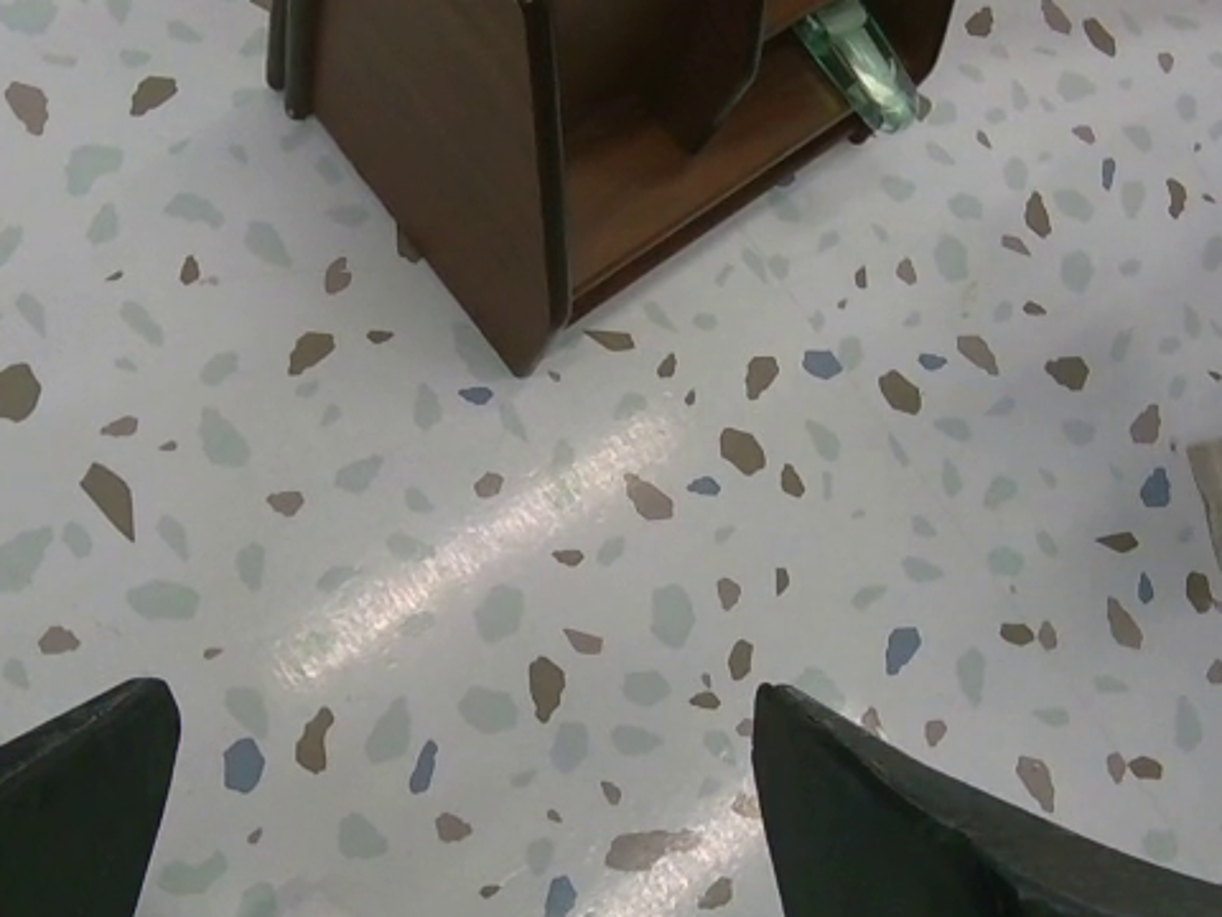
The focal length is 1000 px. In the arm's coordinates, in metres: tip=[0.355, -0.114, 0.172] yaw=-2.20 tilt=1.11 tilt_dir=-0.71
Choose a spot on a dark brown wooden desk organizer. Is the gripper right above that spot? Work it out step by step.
Dark brown wooden desk organizer: pixel (553, 123)
Where the gripper would land: (390, 757)
Error right in the image ≈ 0.027 m
Error up in the image ≈ 0.145 m
Image right, in the arm's axes = (cos(yaw), sin(yaw)) = (cos(-2.20), sin(-2.20)) = (-0.589, -0.808)
Image up, in the arm's axes = (-sin(yaw), cos(yaw)) = (0.808, -0.589)
Move = error right × image right + error up × image up = 0.027 × (-0.589, -0.808) + 0.145 × (0.808, -0.589) = (0.101, -0.107) m
Target = tip + move = (0.355, -0.114) + (0.101, -0.107) = (0.456, -0.221) m
Length of the move = √(0.101² + (-0.107)²) = 0.147 m
Lined up (within 0.02 m)? 0.147 ≥ 0.02, so no
